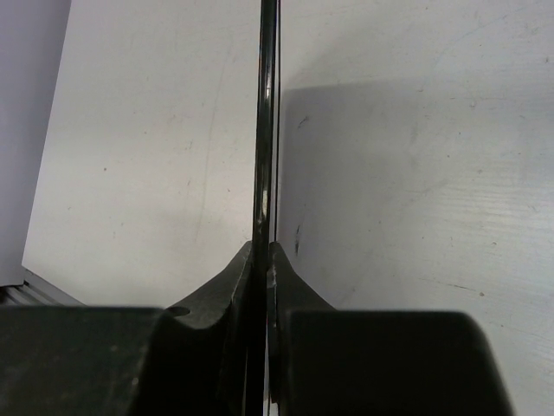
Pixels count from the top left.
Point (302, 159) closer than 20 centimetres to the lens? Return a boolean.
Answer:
false
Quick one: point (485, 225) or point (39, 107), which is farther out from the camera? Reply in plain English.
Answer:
Point (39, 107) is more distant.
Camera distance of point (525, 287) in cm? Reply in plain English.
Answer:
The camera is 21.1 centimetres from point (525, 287).
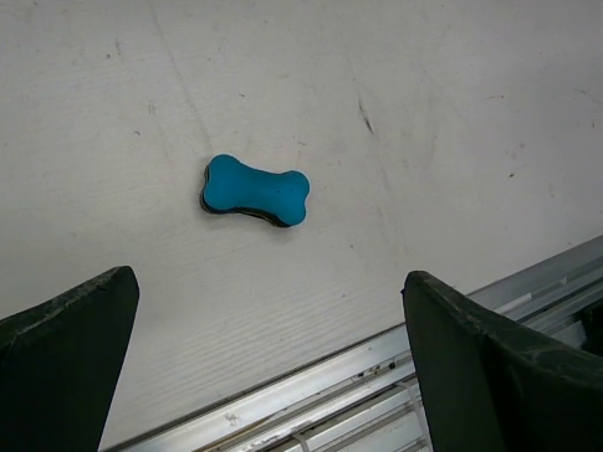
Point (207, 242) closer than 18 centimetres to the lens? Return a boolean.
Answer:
false
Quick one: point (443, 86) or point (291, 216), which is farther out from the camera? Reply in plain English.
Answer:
Point (443, 86) is more distant.
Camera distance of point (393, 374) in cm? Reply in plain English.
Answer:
The camera is 38.1 centimetres from point (393, 374).
